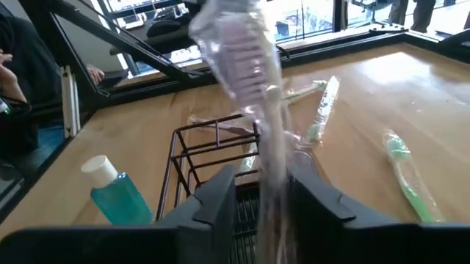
> What advance is still needed to bring the fingertips level with the green-bristled toothbrush at x=420, y=198 in mm? A rough figure will do.
around 82 millimeters
> Where does the green-bristled toothbrush at x=420, y=198 sit, left or right, with respect to the gripper?
right
> Measure the gap from the fingertips to the white cap at x=98, y=169. (in mm) A rough figure will do.
around 160 millimeters
